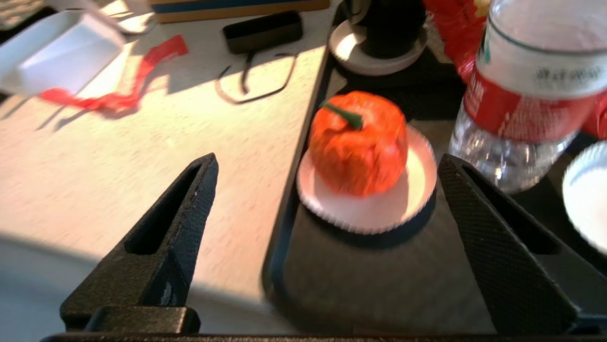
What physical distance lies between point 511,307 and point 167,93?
399 millimetres

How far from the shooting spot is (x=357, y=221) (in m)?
0.22

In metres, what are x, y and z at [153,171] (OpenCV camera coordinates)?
(-0.154, 0.004, 0.315)

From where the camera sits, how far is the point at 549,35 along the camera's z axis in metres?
0.13

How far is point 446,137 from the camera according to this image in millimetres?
261

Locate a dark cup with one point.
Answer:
[389,23]

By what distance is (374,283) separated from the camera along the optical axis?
0.20 metres

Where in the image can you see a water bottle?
(526, 90)

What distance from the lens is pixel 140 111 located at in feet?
1.22

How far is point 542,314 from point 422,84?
26.8 centimetres

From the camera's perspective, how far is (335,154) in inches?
8.22

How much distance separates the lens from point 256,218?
261 millimetres

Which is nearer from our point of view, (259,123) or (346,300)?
(346,300)

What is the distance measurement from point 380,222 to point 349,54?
20.8 centimetres

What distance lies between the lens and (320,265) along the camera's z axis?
21.5 cm

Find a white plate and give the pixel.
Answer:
[417, 189]

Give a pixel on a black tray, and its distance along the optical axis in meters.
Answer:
(379, 280), 0.203 meters

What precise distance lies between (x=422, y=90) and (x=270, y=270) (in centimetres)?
21.9

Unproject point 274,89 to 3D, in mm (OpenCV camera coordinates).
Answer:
(-32, -90, 350)

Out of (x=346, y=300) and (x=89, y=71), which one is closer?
(x=346, y=300)

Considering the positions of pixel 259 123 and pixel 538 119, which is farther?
pixel 259 123
